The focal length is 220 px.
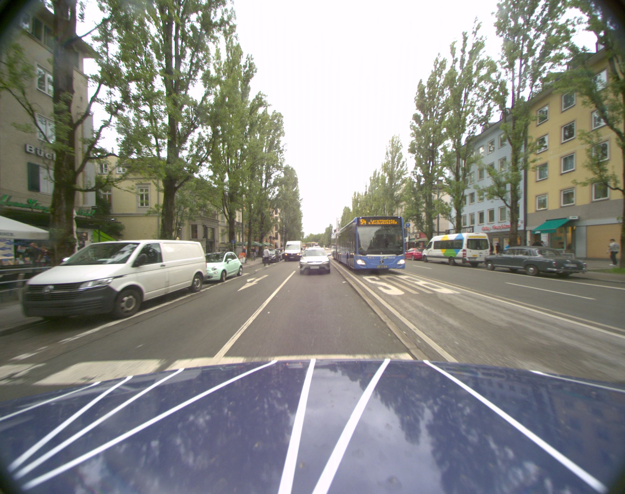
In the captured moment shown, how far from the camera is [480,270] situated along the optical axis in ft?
49.0

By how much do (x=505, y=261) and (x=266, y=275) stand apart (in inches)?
560

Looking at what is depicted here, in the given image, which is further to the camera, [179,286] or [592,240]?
[592,240]

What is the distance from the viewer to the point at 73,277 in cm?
478

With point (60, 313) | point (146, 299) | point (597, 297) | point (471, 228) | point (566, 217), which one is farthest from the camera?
point (471, 228)

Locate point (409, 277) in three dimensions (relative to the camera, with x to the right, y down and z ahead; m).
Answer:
(4.63, 1.34, 10.60)

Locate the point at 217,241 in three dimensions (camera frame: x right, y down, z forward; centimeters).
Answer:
(-1404, -116, 3190)

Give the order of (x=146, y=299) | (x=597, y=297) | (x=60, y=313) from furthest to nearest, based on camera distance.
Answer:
(x=597, y=297)
(x=146, y=299)
(x=60, y=313)

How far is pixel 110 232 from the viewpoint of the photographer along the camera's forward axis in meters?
23.4

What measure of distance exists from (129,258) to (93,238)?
14.2 metres

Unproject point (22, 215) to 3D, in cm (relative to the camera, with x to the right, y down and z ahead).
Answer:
(-1559, -182, 1174)

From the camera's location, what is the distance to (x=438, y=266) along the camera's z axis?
17.6 meters

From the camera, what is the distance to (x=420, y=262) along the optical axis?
72.2ft

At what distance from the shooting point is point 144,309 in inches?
260

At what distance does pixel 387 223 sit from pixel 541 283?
6.99 m

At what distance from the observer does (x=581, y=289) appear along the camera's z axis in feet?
27.0

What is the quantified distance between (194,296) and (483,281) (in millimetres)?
12535

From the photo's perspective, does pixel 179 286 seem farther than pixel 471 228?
No

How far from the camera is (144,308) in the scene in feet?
21.9

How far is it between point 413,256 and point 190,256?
23160 millimetres

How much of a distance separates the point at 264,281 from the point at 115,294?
21.9 ft

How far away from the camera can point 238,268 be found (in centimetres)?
1261

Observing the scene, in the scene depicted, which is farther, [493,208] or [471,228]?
[471,228]
